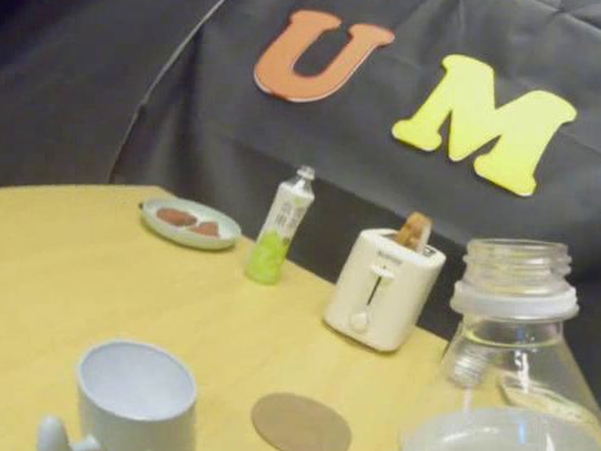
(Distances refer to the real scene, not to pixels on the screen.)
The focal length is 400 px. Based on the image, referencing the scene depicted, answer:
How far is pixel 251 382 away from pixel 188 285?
218 mm

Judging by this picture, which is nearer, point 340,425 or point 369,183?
point 340,425

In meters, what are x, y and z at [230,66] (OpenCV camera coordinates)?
(-0.249, -0.481, 1.003)

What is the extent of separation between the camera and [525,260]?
0.08 metres

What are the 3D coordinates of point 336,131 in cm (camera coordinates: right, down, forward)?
(6.3, -23.6, 88.6)

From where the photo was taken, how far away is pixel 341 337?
1.919 feet

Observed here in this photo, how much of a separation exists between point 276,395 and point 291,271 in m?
0.45

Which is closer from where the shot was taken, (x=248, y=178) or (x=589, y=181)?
(x=589, y=181)

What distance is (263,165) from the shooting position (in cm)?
93.8

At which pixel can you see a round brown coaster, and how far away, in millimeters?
(300, 427), 333 millimeters

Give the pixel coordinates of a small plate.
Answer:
[190,223]

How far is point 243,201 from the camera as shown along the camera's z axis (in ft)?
3.11

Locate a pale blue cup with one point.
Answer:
(135, 421)

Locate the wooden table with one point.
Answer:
(20, 282)

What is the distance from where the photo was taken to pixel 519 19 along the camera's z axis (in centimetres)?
77.1

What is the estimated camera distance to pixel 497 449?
0.07 m

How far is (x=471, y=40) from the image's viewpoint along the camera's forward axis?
2.660 ft

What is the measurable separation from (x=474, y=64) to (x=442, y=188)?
1.151 feet

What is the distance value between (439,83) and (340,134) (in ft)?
0.82

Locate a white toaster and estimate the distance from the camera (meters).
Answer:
(382, 289), 0.536 meters

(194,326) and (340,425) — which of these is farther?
(194,326)

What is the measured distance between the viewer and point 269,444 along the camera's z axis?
0.978ft
